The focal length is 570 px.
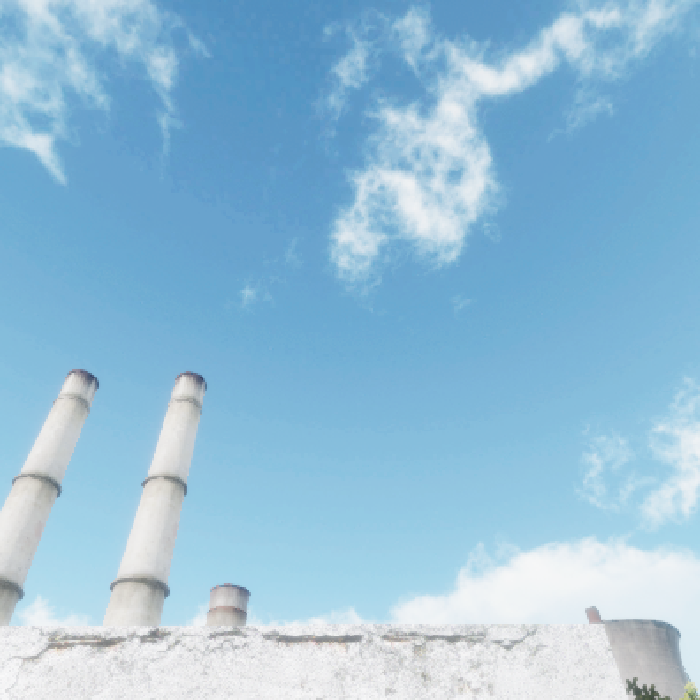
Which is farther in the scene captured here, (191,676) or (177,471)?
(177,471)

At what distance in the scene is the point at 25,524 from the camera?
2813cm

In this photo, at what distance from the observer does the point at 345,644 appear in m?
5.86

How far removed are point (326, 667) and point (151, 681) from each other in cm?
183

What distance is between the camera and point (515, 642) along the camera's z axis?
5949mm

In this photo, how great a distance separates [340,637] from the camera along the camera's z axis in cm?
592

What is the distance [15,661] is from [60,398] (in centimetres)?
3263

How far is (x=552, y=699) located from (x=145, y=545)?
25.7 metres

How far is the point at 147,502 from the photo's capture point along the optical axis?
29192 mm

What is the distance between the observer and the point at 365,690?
549 cm

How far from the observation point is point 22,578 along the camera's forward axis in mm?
26635

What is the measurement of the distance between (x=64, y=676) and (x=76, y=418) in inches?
1257

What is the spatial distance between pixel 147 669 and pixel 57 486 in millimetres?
29296

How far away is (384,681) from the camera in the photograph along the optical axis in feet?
18.3

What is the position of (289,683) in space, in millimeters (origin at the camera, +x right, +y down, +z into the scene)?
(-646, 3580, 5525)

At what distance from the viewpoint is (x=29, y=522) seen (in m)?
28.3

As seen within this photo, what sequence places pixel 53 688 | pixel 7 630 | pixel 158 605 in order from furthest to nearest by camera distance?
1. pixel 158 605
2. pixel 7 630
3. pixel 53 688

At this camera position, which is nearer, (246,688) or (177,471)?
(246,688)

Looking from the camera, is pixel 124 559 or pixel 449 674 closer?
pixel 449 674

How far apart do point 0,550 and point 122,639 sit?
26.3 meters

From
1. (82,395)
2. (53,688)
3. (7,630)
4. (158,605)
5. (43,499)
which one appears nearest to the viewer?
(53,688)

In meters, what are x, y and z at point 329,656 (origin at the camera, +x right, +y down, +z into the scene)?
(-0.22, 3.42, 5.75)

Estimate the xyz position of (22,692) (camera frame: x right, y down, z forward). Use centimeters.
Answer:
(-335, 355, 537)
